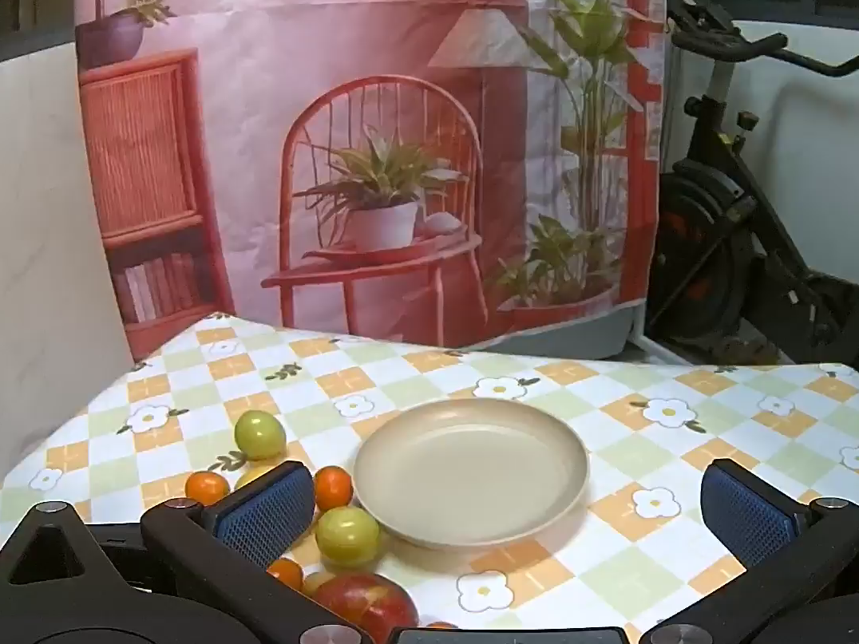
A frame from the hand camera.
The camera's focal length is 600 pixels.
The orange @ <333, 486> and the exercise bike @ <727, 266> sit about 123.4 cm from each other.
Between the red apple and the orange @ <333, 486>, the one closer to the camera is the red apple.
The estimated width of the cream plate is 19.4 cm.
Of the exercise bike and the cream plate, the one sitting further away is the exercise bike.
